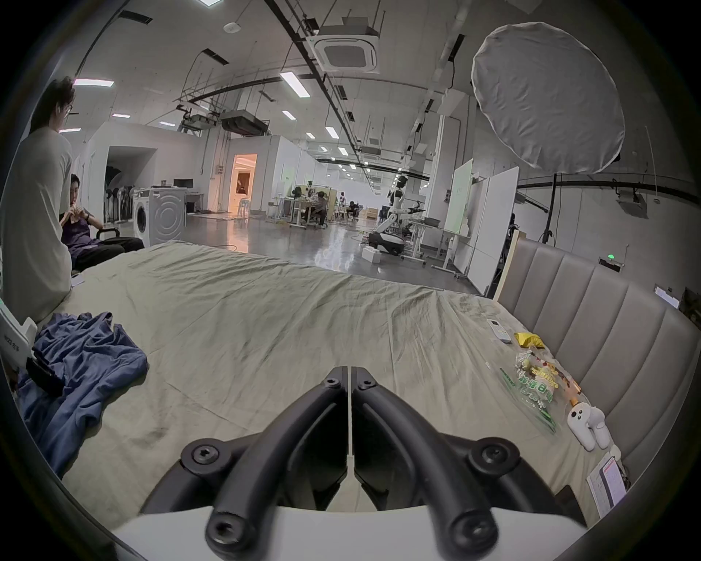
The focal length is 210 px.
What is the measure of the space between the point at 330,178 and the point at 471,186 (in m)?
5.055

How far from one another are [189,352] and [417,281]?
2.642 metres

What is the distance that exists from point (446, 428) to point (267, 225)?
5605 millimetres

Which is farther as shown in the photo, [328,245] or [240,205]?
[240,205]

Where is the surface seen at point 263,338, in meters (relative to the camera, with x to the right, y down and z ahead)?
(-0.190, 0.126, 0.417)

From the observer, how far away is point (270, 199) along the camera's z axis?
623.0 centimetres

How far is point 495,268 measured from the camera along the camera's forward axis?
2.151 m

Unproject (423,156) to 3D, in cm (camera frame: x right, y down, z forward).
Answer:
(253.3, -432.0, 610.0)

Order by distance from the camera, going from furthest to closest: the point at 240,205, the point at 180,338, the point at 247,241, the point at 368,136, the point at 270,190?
the point at 368,136, the point at 270,190, the point at 240,205, the point at 247,241, the point at 180,338

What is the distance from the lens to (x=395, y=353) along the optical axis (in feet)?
1.472

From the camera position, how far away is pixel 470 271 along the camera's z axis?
9.912ft

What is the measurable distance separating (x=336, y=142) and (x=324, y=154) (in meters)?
0.667

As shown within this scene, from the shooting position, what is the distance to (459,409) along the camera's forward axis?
30.5 centimetres

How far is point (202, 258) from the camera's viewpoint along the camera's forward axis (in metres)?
0.782

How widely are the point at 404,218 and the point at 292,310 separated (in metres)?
3.868

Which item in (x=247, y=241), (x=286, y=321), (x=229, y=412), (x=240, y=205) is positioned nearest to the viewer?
(x=229, y=412)

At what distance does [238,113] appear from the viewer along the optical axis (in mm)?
4243

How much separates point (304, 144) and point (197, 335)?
8274 mm

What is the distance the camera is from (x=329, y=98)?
12.864 ft

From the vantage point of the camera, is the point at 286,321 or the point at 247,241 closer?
the point at 286,321

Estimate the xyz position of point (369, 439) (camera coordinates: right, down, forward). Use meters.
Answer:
(0.008, 0.067, 0.071)

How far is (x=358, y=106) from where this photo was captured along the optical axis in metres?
5.406
